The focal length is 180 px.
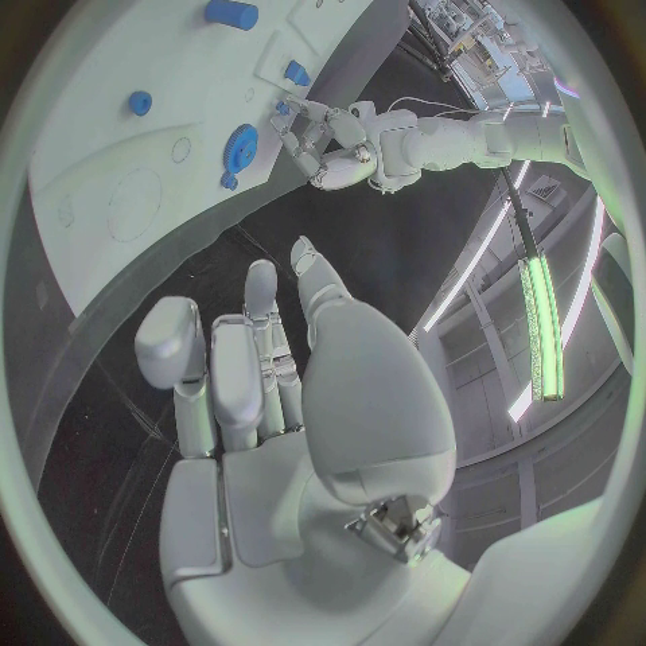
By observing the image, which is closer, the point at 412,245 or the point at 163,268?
the point at 163,268

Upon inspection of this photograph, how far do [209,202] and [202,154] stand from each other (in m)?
0.08

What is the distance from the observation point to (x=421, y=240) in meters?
0.91

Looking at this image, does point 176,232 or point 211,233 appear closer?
point 176,232

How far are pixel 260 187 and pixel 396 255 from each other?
2.807ft

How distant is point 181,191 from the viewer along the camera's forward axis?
0.16m

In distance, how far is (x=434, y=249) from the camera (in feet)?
3.04

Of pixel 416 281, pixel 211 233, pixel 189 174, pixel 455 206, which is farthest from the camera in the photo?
pixel 416 281

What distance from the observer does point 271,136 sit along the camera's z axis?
252mm

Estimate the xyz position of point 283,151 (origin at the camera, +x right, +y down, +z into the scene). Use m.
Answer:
(-0.073, -0.306, 0.334)

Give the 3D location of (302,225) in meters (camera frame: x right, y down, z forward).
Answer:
(-0.073, -0.407, 0.899)

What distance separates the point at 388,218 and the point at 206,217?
89.5cm

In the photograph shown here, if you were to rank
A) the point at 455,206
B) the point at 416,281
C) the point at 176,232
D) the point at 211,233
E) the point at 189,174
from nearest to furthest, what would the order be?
the point at 189,174
the point at 176,232
the point at 211,233
the point at 455,206
the point at 416,281

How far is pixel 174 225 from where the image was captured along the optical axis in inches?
7.06

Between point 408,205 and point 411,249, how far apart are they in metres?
0.21

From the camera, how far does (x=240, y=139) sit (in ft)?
0.58

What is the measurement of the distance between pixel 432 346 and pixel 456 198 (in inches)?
72.81

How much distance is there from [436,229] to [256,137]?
40.99 inches

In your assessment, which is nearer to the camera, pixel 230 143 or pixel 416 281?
pixel 230 143

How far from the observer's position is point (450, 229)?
844 mm

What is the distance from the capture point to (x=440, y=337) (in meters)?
2.47

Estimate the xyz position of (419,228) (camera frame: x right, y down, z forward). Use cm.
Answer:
(57.9, -42.3, 87.1)

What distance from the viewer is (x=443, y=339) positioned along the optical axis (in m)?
2.49
